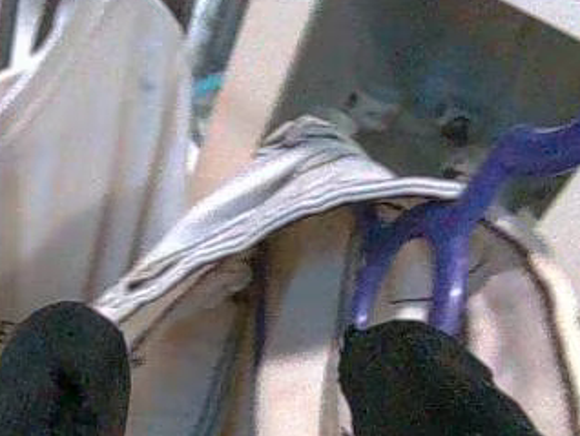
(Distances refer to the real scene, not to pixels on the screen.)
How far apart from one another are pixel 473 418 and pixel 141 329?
0.342ft

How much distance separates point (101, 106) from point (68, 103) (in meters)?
0.020

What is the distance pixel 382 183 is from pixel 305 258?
3.5 centimetres

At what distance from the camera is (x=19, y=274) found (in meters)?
0.313

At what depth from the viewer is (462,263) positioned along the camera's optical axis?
0.452 feet

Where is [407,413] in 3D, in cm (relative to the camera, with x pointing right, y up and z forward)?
(1.3, -2.2, 8.4)

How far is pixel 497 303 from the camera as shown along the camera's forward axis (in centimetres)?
15.3

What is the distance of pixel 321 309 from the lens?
16.5 centimetres

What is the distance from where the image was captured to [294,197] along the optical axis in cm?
16.0

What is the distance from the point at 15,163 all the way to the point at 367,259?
18.4 centimetres

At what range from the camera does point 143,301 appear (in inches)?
6.46

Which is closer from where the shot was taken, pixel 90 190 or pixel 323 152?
pixel 323 152

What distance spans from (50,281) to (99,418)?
0.875 feet

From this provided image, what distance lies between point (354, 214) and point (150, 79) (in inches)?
7.55

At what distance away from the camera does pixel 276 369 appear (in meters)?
0.162

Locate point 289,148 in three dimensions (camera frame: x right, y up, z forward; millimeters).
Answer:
(-1, 17, 185)

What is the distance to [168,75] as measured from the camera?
0.334 metres

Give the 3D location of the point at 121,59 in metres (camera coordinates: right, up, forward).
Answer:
(-0.073, 0.068, 0.312)

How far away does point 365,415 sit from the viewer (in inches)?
3.73
